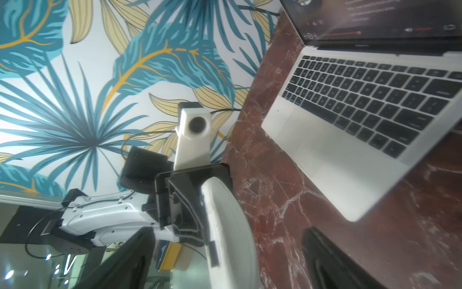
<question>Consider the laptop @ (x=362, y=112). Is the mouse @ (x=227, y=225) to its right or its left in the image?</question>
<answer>left</answer>
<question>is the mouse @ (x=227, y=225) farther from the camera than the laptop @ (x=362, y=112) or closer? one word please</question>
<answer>closer</answer>
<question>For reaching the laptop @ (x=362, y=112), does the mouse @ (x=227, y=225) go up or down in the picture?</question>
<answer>up</answer>
